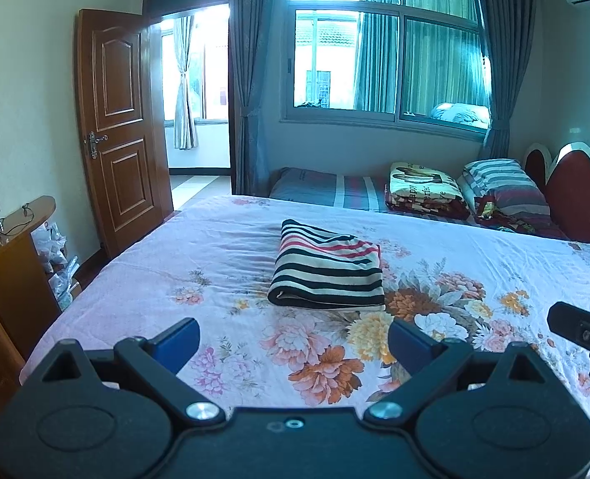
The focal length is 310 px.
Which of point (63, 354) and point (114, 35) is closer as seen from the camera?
point (63, 354)

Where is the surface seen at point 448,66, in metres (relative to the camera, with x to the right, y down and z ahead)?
(1.181, -1.348, 1.919)

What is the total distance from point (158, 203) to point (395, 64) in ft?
7.50

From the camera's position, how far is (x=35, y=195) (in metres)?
1.43

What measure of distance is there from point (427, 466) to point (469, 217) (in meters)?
1.88

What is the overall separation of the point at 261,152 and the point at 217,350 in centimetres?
196.6

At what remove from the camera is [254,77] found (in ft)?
6.38

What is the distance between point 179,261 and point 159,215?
219.8 centimetres

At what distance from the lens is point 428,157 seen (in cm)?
213.4

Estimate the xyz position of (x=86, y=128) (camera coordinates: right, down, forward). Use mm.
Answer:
(-1420, -766, 1670)

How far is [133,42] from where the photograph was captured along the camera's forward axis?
1827mm

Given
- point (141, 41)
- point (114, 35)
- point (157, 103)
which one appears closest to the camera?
point (114, 35)

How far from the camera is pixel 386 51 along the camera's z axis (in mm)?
1969

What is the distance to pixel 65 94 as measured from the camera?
4.845 ft

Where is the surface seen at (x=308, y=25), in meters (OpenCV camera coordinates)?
(0.107, -1.643, 1.967)

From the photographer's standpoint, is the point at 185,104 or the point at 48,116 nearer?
the point at 48,116

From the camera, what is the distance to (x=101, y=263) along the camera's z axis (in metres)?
2.07

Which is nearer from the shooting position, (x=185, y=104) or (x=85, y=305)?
(x=85, y=305)

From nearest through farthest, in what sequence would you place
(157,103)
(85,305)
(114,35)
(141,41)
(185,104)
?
(85,305)
(114,35)
(141,41)
(157,103)
(185,104)

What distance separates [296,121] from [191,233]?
5.528ft

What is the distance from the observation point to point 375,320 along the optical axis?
20.82 inches

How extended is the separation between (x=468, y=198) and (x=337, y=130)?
104.9cm

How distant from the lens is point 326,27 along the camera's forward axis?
1974 millimetres
